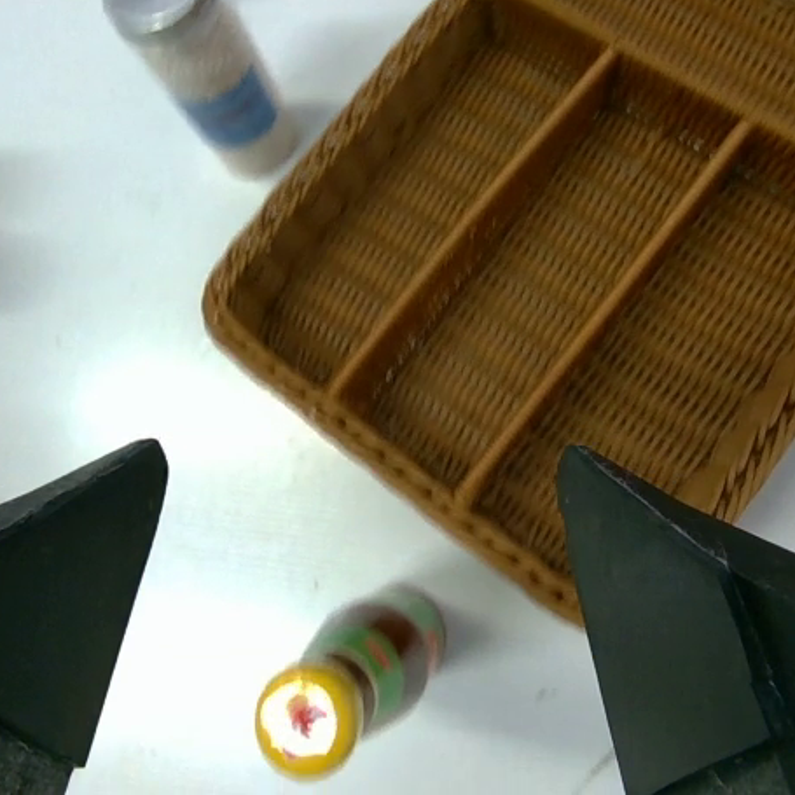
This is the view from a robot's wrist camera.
In the pointing direction, the distance still to close between the jaws and the woven brown basket at pixel (610,214) is 25.7 centimeters.
From the lens, the yellow cap is about 20.9 centimeters away.
Straight-line range from the fingertips to the bottle at pixel (165,4): 28.6 centimeters.
With respect to the fingers, the yellow cap is located on the left.
